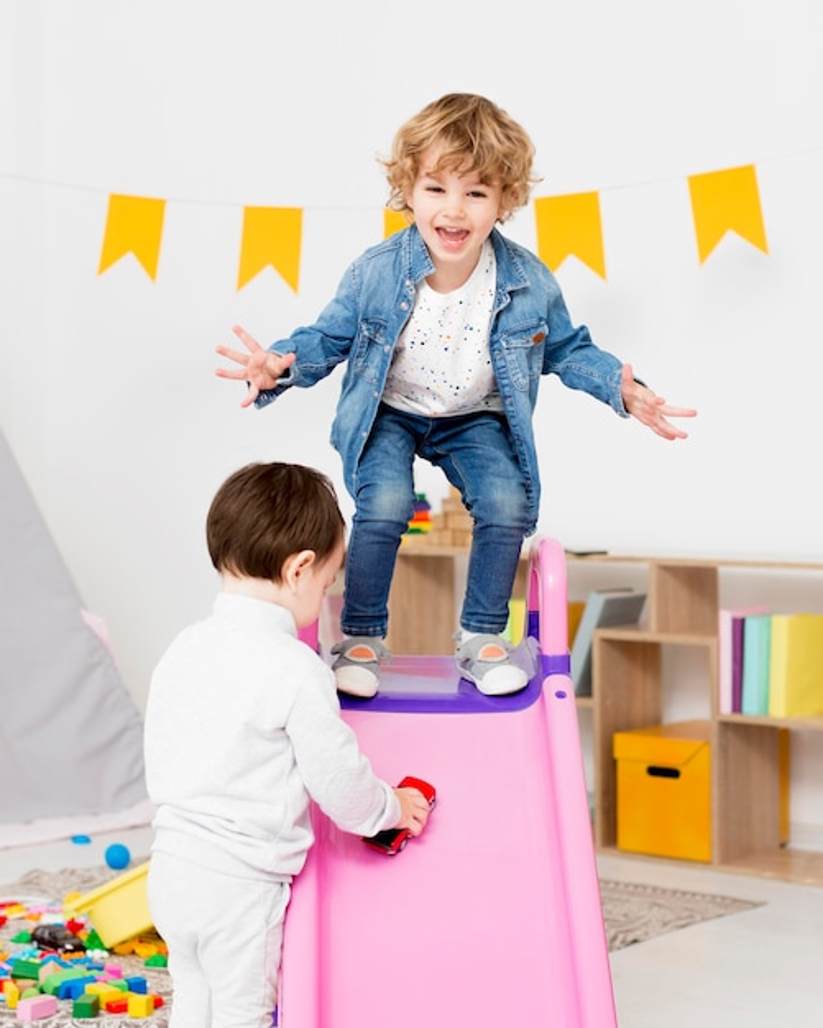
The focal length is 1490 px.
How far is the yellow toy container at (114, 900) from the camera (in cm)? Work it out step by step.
Endpoints: (63, 910), (148, 871)
True size ≈ 14.1 cm
Size in pixels = √((148 - 63)² + (910 - 871)²) = 94 px
Distance = focal length × true size / size in pixels = 1490 × 14.1 / 94 = 223.5 cm
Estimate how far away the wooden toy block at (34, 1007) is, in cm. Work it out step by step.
Endpoints: (16, 1013), (57, 1003)
True size ≈ 5.7 cm
Size in pixels = √((57 - 16)² + (1013 - 1003)²) = 42 px
Distance = focal length × true size / size in pixels = 1490 × 5.7 / 42 = 202.2 cm
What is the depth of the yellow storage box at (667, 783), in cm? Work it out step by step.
Endpoints: (661, 725), (661, 857)
True size ≈ 26.3 cm
Size in pixels = 857 - 725 = 132 px
Distance = focal length × true size / size in pixels = 1490 × 26.3 / 132 = 296.9 cm
